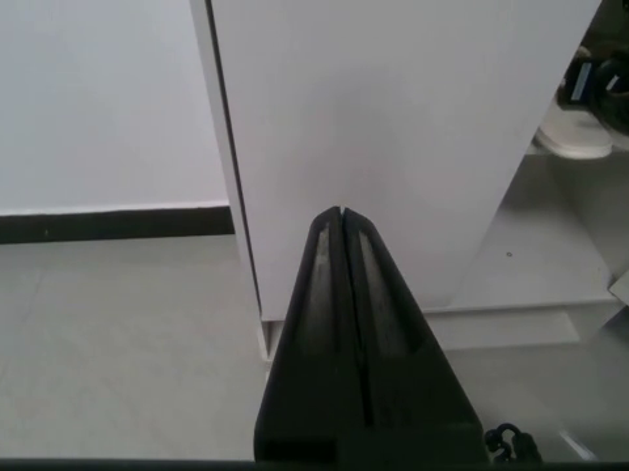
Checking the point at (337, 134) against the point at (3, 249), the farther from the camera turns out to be the point at (3, 249).
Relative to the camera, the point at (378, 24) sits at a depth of 0.238 m.
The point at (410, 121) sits 0.288 m from the camera.
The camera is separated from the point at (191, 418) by 0.538 m.
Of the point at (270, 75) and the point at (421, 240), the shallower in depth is the point at (270, 75).
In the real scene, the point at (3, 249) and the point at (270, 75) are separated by 0.647 m, point to point.
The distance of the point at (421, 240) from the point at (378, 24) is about 0.204 m.
